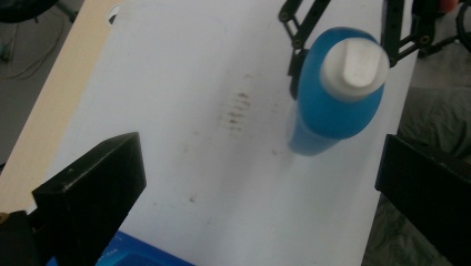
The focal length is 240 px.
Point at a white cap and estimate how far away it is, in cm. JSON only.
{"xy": [356, 64], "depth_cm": 12.7}
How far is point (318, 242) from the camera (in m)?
0.338
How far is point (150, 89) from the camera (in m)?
0.397
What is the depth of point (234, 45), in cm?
39.8
